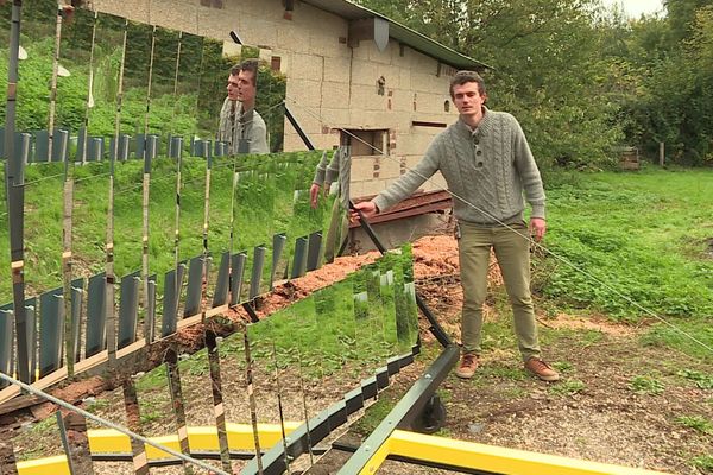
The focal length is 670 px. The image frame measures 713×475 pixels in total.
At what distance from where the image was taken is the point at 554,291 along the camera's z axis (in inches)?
232

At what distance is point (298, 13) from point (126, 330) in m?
4.40

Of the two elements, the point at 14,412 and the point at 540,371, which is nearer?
the point at 14,412

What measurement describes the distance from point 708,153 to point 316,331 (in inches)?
901

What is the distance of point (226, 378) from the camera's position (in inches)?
78.4

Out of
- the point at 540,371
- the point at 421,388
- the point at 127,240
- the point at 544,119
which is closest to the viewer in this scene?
the point at 127,240

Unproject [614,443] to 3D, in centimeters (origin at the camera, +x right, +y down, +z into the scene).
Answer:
(125, 99, 322)

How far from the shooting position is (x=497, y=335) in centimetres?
484

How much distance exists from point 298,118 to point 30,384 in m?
4.35

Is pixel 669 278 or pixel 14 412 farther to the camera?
pixel 669 278

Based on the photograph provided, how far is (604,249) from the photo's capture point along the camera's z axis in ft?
24.7

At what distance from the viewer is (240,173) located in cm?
182

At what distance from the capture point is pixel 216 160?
1742 millimetres

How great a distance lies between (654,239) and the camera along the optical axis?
9102 mm

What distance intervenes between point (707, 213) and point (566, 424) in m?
9.46

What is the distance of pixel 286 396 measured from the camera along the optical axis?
228 cm

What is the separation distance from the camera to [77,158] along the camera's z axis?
55.2 inches

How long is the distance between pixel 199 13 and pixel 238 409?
9.78 feet

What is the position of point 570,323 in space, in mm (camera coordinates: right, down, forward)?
(1694, 681, 5277)

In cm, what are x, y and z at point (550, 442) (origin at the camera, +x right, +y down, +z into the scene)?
(94, 99, 324)

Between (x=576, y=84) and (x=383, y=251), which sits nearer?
(x=383, y=251)

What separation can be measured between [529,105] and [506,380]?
1193 centimetres

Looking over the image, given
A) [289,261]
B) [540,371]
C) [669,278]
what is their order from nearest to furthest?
[289,261]
[540,371]
[669,278]
